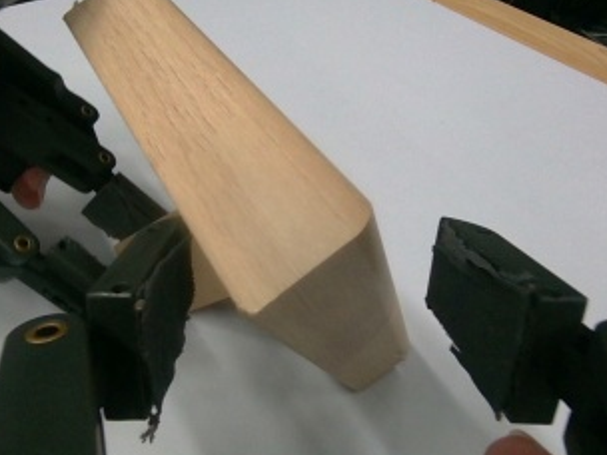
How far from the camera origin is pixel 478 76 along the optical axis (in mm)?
323

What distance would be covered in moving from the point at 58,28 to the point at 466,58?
32.4 cm

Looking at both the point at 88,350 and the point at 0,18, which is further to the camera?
the point at 0,18

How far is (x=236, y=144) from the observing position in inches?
3.36

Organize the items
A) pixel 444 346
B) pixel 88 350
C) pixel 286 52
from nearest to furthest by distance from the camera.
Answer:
pixel 88 350 < pixel 444 346 < pixel 286 52

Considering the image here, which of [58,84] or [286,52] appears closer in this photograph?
[58,84]

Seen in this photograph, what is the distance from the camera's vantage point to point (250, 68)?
315 mm

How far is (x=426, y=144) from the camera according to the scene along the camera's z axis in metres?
0.272

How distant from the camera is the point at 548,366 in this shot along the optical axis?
2.88 inches

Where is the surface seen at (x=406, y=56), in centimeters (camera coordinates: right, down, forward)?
(7.7, -12.9, 33.5)

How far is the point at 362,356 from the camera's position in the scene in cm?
13.1

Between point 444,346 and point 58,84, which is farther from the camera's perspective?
point 444,346

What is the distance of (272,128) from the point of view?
0.279 ft

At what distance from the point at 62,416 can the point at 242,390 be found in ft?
0.427

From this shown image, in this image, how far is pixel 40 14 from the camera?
35.2cm

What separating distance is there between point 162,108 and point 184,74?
1.0 centimetres

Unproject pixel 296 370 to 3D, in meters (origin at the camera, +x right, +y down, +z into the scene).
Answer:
(-0.003, 0.058, 0.177)

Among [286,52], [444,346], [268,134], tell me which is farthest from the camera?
[286,52]

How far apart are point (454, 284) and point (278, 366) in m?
0.106

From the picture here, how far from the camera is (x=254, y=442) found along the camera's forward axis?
0.159 metres

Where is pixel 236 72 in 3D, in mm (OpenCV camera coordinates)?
(-15, -35, 98)

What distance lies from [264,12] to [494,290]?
1.171 feet

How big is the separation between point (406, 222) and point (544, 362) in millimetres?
161
